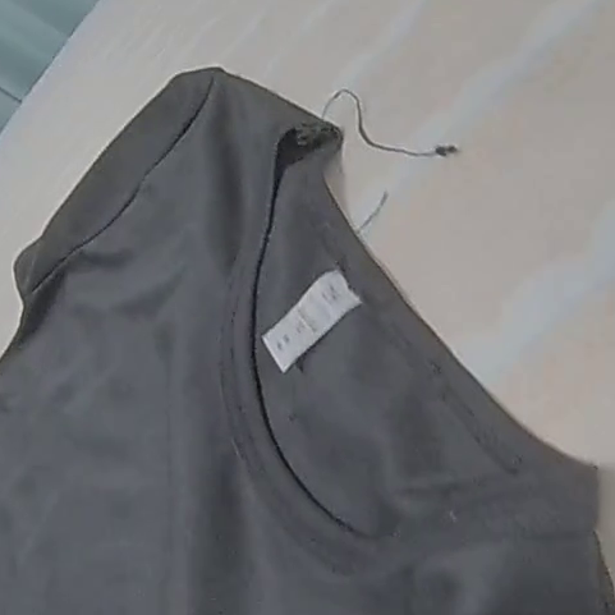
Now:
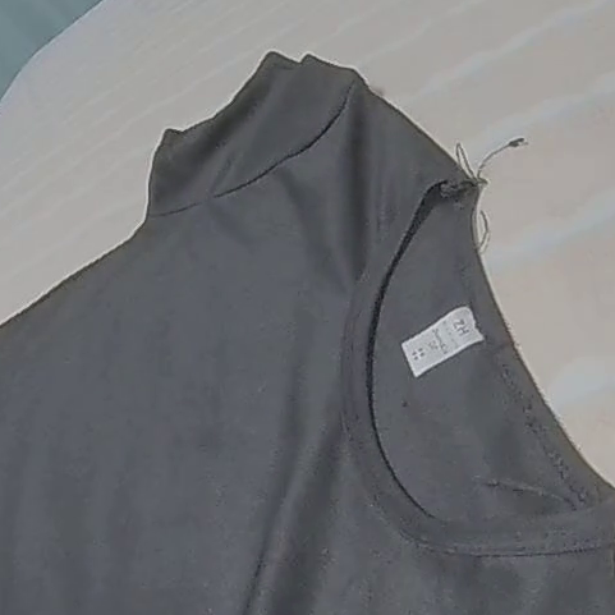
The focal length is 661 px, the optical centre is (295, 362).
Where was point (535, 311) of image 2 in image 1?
[593, 439]
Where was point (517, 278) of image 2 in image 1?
[536, 382]
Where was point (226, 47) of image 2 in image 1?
[78, 170]
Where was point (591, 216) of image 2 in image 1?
out of view
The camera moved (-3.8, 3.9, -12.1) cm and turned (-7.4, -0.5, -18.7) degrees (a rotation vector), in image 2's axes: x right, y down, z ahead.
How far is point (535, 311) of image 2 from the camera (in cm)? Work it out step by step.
Match in image 1: (593, 439)
Lens distortion: too large to triangulate
Depth by eye ~ 25.2 cm
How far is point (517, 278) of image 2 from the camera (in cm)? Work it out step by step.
Match in image 1: (536, 382)
Lens distortion: too large to triangulate
Depth by eye ~ 26.6 cm
